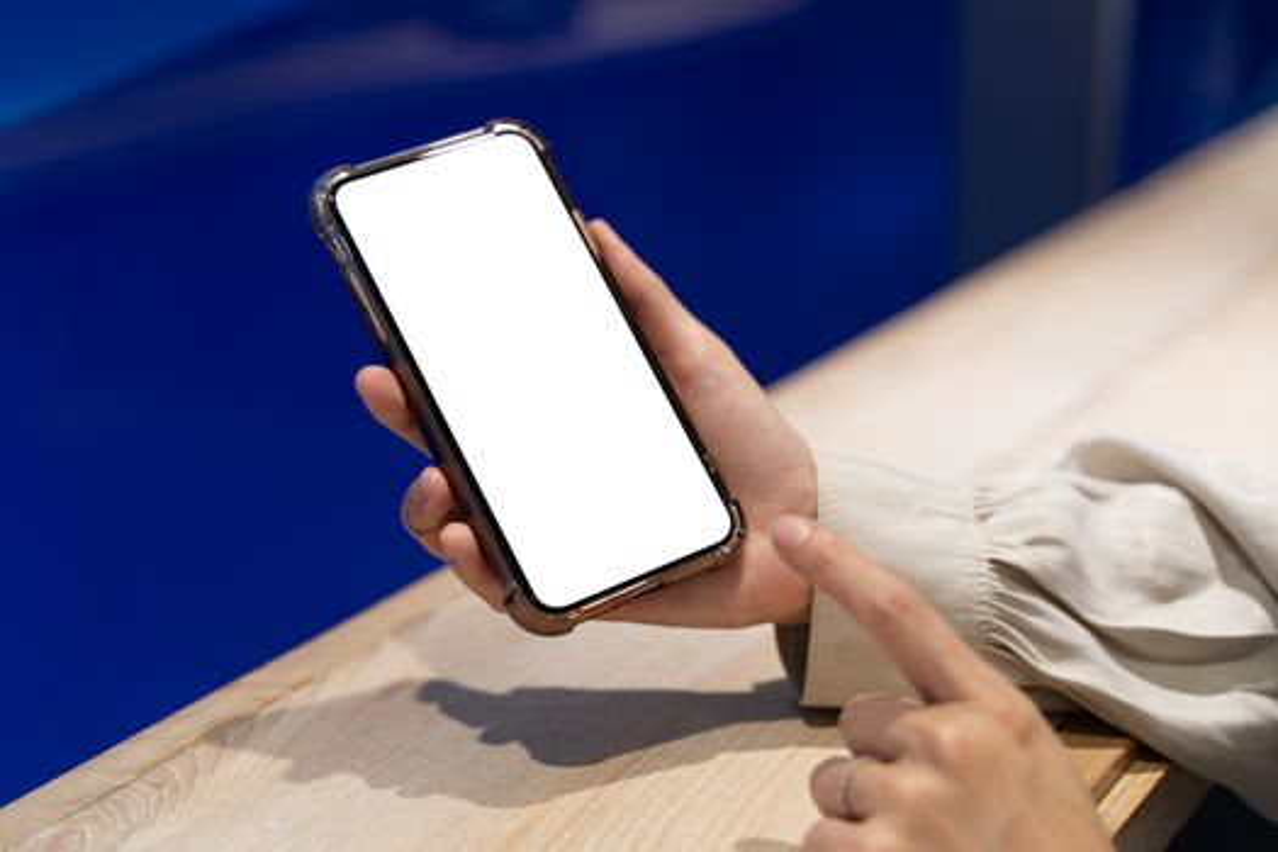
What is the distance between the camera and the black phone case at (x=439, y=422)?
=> 68.7 centimeters.
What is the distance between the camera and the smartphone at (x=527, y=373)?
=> 70.6 centimeters.
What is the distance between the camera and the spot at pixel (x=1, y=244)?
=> 87.6 centimeters.
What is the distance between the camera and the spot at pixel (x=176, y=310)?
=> 94.9 centimeters.
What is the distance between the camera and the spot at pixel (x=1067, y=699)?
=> 71.4 centimeters.
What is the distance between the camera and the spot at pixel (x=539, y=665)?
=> 76.0 centimeters.
